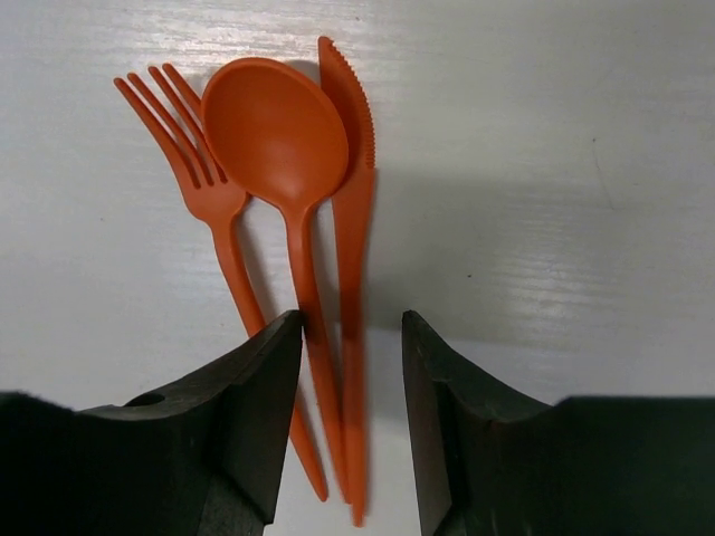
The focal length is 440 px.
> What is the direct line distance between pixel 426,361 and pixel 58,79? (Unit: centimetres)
13.7 centimetres.
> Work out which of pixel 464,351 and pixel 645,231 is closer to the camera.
Pixel 645,231.
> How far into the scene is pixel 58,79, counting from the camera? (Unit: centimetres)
13.2 centimetres.
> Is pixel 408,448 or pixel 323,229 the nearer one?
Pixel 323,229.
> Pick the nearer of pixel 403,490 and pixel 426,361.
Pixel 426,361.
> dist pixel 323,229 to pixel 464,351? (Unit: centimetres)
6.3 centimetres.
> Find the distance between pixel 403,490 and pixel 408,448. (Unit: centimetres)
2.4 centimetres.
